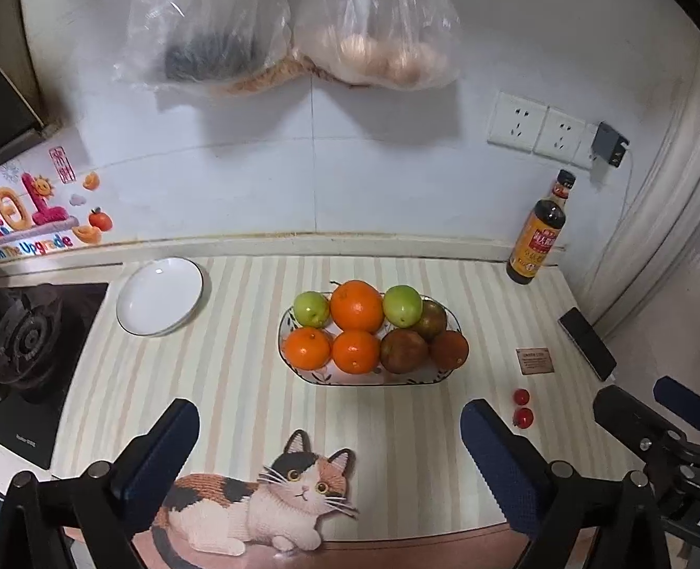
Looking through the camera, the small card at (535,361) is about 0.47 m away.
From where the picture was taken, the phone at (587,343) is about 0.48 m away.
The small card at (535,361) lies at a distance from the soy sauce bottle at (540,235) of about 0.22 m.
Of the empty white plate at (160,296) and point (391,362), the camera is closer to point (391,362).
